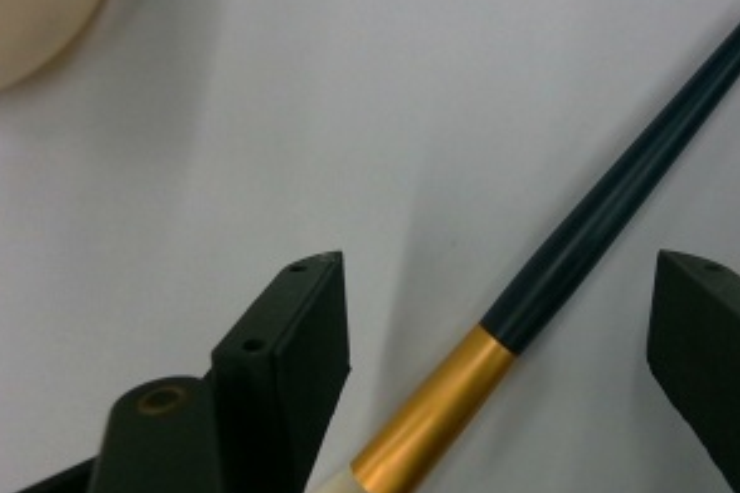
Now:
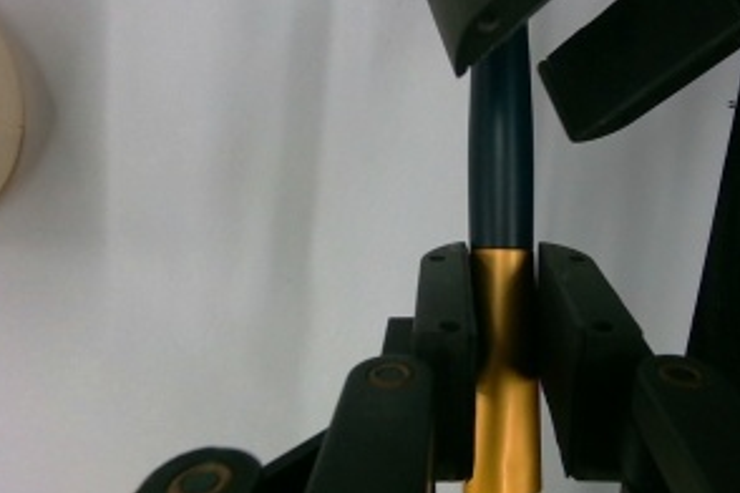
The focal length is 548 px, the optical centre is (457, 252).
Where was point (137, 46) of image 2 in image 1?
out of view
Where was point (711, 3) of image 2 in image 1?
moved
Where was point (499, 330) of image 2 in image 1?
moved
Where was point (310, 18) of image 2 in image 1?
out of view
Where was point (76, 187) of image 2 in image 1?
[168, 65]
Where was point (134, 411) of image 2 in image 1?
hidden
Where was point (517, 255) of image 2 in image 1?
moved
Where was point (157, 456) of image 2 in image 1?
out of view
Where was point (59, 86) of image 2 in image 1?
out of view
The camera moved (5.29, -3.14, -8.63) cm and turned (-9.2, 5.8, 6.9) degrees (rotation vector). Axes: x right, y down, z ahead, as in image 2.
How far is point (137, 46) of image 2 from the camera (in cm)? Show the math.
Same point in image 1: out of view, so can't triangulate
Depth ≈ 19.5 cm
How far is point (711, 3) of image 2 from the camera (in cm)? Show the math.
Same point in image 1: it moved, so can't triangulate
Depth ≈ 10.6 cm
